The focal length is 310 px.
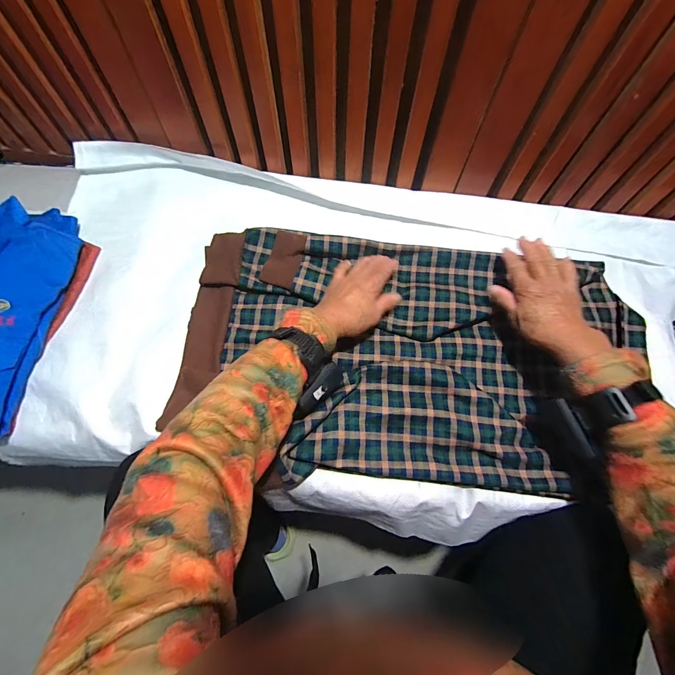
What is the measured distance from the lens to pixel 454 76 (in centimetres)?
38.1

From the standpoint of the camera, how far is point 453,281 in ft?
1.563

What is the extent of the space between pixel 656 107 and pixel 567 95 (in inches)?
4.39

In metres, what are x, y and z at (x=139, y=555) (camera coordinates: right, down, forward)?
(-0.112, 0.124, 0.177)

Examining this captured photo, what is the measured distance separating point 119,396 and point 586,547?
607 mm

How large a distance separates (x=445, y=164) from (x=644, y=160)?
0.927 ft

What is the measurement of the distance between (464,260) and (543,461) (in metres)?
0.302

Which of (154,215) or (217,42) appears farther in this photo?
(154,215)

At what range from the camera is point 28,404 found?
16.49 inches

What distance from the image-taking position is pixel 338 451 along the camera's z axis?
0.380m

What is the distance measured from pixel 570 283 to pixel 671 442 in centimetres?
21.4

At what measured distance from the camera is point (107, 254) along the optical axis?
19.29 inches

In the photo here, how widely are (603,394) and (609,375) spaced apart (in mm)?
21

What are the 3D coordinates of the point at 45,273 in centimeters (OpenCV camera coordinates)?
(-42.4, -9.2, 45.7)

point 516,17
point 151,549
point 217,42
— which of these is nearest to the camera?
point 151,549

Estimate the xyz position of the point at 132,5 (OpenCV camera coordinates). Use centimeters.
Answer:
(-24.3, -39.5, 37.3)

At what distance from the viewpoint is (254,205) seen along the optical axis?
0.582 meters

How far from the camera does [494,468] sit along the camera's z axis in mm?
383

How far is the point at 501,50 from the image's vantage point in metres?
0.350

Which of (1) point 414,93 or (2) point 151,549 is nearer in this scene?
(2) point 151,549

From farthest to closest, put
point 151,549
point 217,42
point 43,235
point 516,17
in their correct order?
point 43,235
point 217,42
point 516,17
point 151,549

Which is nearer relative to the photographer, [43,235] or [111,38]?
[111,38]

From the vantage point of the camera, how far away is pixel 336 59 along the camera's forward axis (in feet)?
1.277
